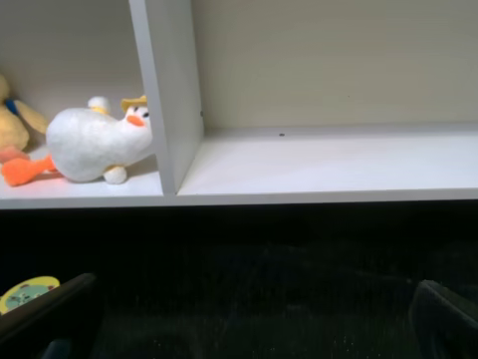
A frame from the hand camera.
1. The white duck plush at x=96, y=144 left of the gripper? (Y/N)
Y.
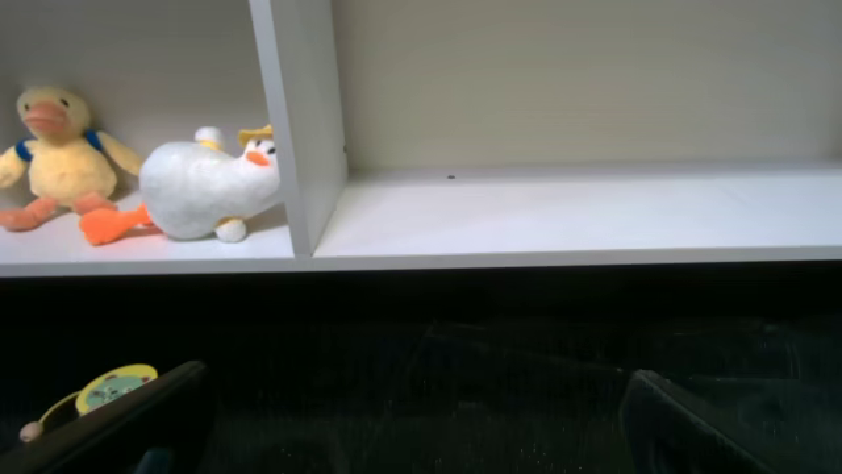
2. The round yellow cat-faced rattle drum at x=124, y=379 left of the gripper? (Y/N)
Y.
